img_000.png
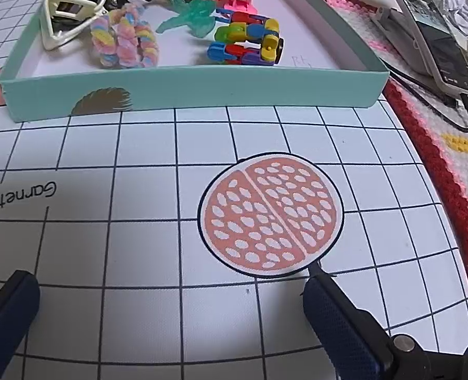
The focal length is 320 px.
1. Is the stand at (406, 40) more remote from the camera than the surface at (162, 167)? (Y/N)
Y
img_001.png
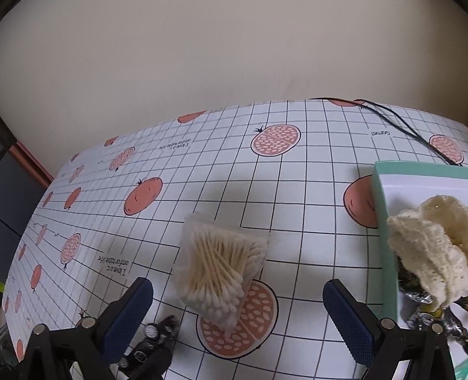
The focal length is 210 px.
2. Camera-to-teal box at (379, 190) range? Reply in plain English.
Along the camera's viewing axis, the teal box at (379, 190) is 13.7 cm out.
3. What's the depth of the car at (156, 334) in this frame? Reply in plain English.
The estimated depth of the car at (156, 334) from the camera is 11.9 cm.
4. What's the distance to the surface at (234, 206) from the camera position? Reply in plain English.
The surface at (234, 206) lies at roughly 20.8 cm from the camera.
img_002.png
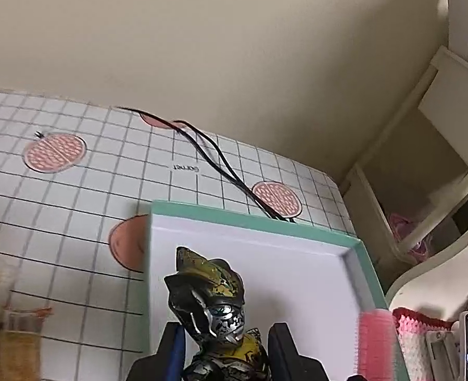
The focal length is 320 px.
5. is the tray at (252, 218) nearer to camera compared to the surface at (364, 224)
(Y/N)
Y
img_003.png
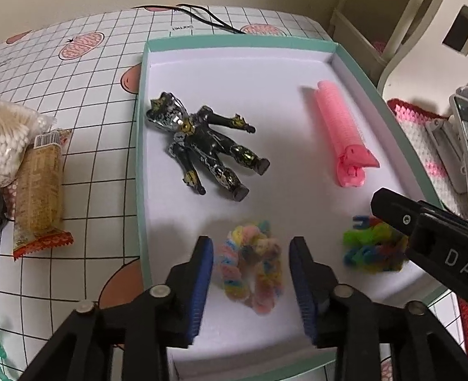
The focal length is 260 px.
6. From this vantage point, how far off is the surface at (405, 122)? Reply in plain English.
The depth of the surface at (405, 122) is 26.5 cm.
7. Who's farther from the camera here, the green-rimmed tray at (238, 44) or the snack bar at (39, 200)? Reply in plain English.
In this photo, of the green-rimmed tray at (238, 44) and the snack bar at (39, 200), the more distant one is the green-rimmed tray.
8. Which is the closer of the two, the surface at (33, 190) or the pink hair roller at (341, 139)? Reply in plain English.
Looking at the surface at (33, 190) and the pink hair roller at (341, 139), what sits nearer the lens is the surface at (33, 190).
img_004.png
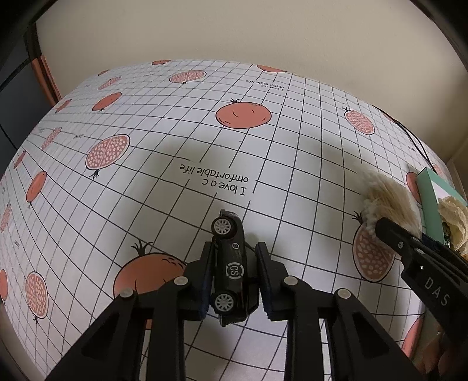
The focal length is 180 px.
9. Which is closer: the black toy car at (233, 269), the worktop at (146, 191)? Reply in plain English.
Comparing the black toy car at (233, 269) with the worktop at (146, 191), the nearer to the camera is the black toy car.
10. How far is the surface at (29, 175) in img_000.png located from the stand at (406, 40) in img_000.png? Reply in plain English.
The direct distance between the surface at (29, 175) in img_000.png and the stand at (406, 40) in img_000.png works out to 38.4 cm.
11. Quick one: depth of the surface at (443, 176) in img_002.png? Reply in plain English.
The camera depth at the surface at (443, 176) in img_002.png is 57.4 cm.
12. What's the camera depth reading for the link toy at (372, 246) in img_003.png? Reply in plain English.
The estimated depth of the link toy at (372, 246) in img_003.png from the camera is 14.3 cm.
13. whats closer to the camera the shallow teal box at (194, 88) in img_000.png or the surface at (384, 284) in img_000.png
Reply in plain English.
Checking the shallow teal box at (194, 88) in img_000.png against the surface at (384, 284) in img_000.png, the one with less depth is the surface at (384, 284) in img_000.png.
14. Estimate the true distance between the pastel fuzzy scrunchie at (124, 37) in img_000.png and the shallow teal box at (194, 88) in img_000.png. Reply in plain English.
The distance separating the pastel fuzzy scrunchie at (124, 37) in img_000.png and the shallow teal box at (194, 88) in img_000.png is roughly 5.2 cm.
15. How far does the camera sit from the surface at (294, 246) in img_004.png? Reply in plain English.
The image puts the surface at (294, 246) in img_004.png at a depth of 13.1 cm.
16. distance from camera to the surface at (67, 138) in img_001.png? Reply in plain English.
In camera coordinates, the surface at (67, 138) in img_001.png has a depth of 67.1 cm.
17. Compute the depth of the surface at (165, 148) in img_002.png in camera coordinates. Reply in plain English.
The depth of the surface at (165, 148) in img_002.png is 36.6 cm.
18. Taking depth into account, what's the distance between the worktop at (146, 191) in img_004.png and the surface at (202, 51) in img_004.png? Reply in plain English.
Straight-line distance, the worktop at (146, 191) in img_004.png to the surface at (202, 51) in img_004.png: 45.4 cm.
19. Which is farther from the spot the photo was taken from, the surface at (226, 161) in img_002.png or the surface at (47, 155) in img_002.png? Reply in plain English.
Of the two, the surface at (226, 161) in img_002.png and the surface at (47, 155) in img_002.png, the farther is the surface at (226, 161) in img_002.png.
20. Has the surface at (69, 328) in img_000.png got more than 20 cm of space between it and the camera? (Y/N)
N
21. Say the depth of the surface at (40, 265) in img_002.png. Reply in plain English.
The distance from the camera to the surface at (40, 265) in img_002.png is 20.2 cm.
